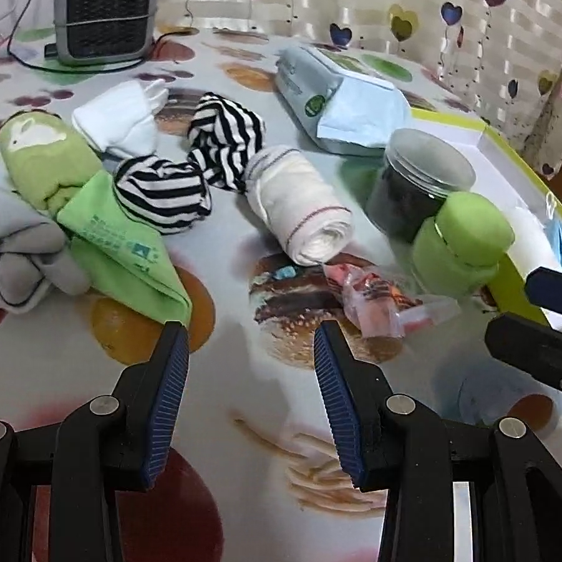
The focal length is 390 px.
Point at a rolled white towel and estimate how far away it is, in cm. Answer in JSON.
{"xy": [303, 208], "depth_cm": 20.9}
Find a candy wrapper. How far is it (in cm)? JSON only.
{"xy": [381, 300], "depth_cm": 17.9}
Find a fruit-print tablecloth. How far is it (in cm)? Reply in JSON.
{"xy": [237, 433], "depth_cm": 15.5}
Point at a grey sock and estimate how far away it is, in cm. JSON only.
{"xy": [12, 252], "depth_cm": 16.0}
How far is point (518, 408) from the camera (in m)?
0.174
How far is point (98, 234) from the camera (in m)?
0.188
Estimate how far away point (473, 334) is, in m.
0.214
